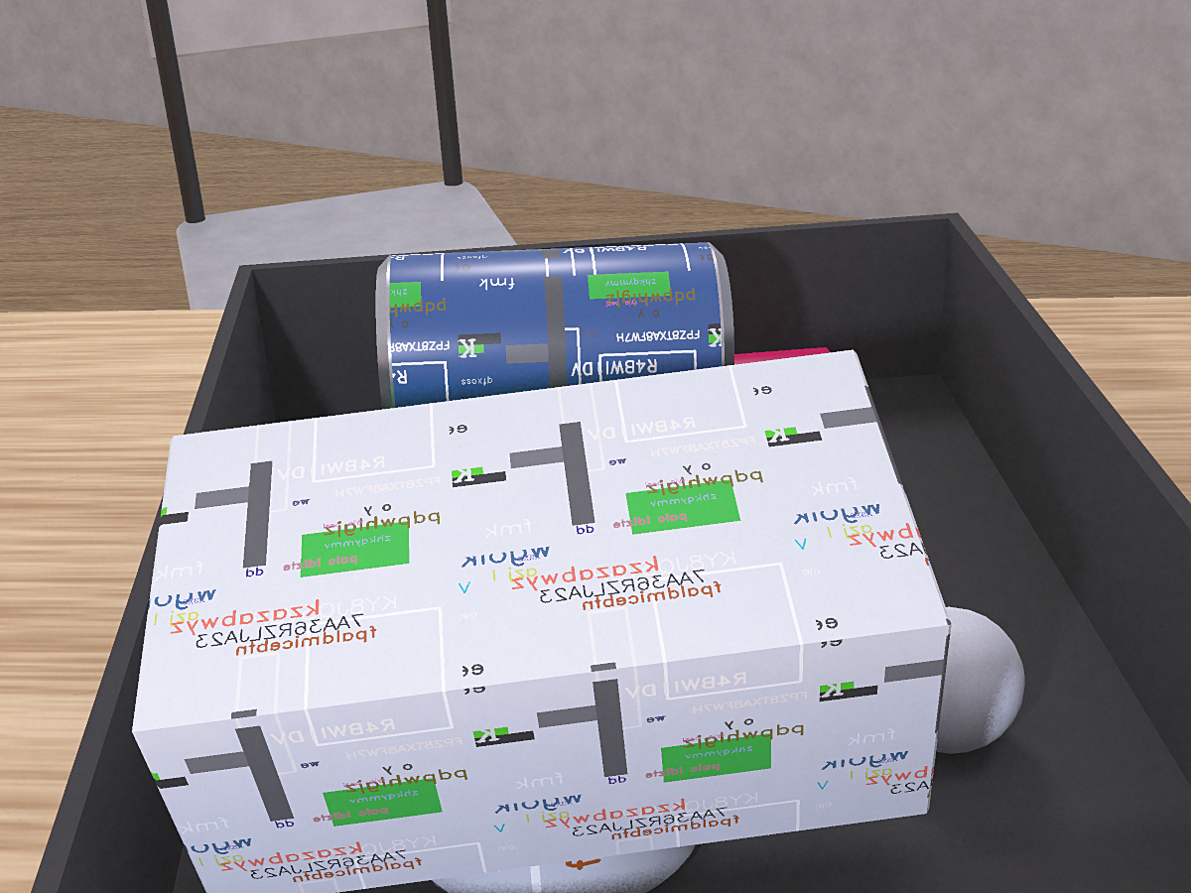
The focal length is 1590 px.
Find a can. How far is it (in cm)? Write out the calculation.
Location: (547, 318)
Edge pixels: (376, 333), (730, 294)
Span in the image = sqrt((730 - 376)**2 + (333 - 294)**2) = 356 px
Actual span ~ 12.1 cm
Depth = focal length * actual span / span in the image = 1590 * 12.1 / 356 = 54.0 cm
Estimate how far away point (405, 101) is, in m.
3.89
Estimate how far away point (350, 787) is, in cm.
36.4
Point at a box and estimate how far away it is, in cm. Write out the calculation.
Location: (539, 629)
Edge pixels: (139, 678), (934, 578)
Span in the image = sqrt((934 - 139)**2 + (678 - 578)**2) = 801 px
Actual span ~ 17.9 cm
Depth = focal length * actual span / span in the image = 1590 * 17.9 / 801 = 35.5 cm
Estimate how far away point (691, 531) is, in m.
0.37
